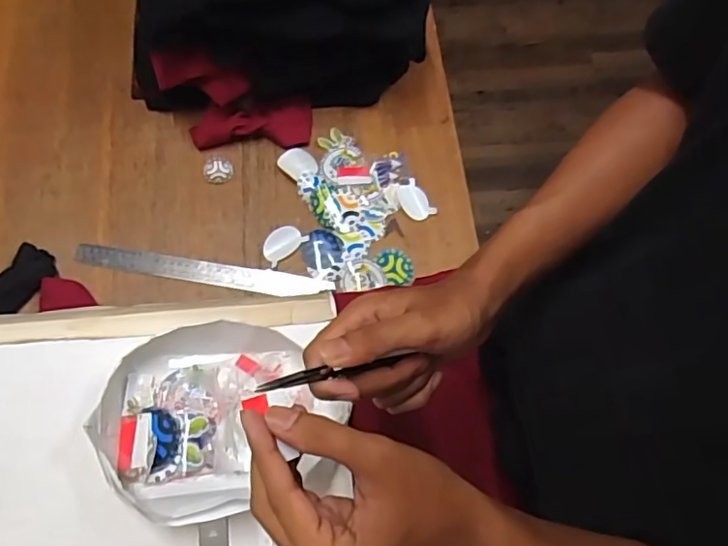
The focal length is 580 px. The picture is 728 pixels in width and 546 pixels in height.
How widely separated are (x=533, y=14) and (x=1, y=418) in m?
1.92

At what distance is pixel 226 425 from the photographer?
505 mm

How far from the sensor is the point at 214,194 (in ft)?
2.53

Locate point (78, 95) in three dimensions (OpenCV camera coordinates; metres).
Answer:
(-0.396, -0.247, 0.807)

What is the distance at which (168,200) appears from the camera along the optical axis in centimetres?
76.3

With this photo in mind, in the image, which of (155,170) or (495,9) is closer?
(155,170)

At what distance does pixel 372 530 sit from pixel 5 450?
0.37 meters

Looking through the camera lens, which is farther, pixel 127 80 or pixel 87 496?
pixel 127 80

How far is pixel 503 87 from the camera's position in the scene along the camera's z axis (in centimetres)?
179.6

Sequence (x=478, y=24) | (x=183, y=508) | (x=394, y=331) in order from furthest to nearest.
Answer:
(x=478, y=24)
(x=183, y=508)
(x=394, y=331)

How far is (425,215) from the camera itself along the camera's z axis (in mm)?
778

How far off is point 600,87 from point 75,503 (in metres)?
1.85

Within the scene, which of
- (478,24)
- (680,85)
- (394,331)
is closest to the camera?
(394,331)

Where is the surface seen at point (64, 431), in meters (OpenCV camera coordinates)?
(-0.259, 0.137, 0.503)

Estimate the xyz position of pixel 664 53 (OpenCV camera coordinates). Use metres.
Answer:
(0.205, -0.150, 0.397)

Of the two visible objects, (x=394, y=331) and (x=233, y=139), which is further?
(x=233, y=139)

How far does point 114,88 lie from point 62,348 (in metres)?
0.44

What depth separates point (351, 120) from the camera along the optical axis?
0.81 meters

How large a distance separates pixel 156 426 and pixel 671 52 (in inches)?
19.02

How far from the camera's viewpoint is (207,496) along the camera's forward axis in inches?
18.23

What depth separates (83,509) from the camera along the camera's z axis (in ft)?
1.60

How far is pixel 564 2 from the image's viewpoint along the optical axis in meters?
1.95

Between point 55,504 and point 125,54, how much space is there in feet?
1.99
